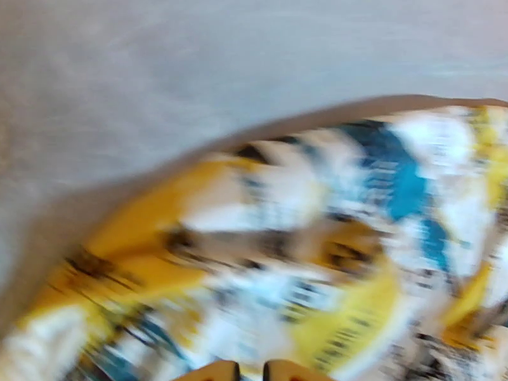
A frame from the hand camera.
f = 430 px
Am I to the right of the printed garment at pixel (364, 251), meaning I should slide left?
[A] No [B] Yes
A
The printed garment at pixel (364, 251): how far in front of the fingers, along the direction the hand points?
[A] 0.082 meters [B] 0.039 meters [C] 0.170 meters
A
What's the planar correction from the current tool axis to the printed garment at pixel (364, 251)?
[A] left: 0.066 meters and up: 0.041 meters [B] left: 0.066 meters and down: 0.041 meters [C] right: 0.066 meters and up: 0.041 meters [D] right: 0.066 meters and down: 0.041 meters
D
